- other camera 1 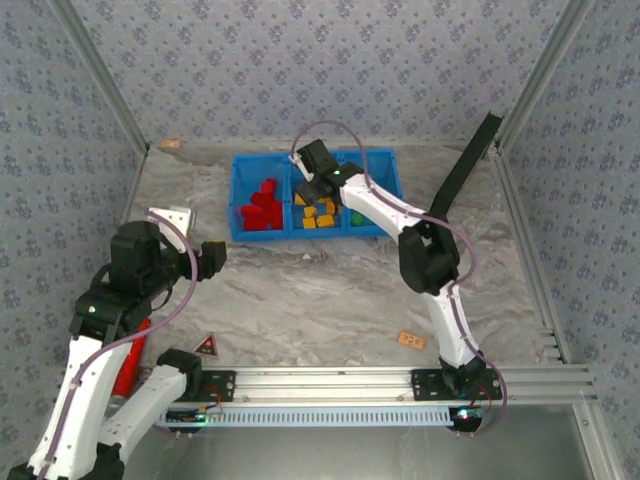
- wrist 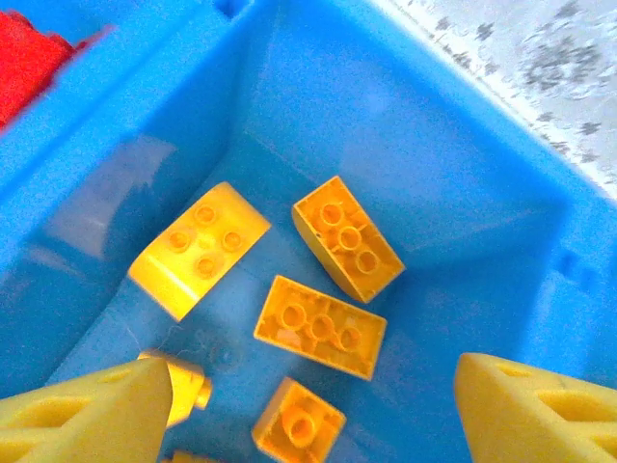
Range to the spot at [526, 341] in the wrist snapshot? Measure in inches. 4.8 inches
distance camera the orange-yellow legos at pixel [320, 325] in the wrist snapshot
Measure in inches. 7.7 inches
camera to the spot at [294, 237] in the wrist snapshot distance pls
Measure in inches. 8.5 inches
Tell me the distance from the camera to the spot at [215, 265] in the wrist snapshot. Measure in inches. 6.4 inches
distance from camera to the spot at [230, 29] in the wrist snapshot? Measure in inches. 4.4 inches
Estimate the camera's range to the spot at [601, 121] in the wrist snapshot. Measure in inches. 11.5 inches
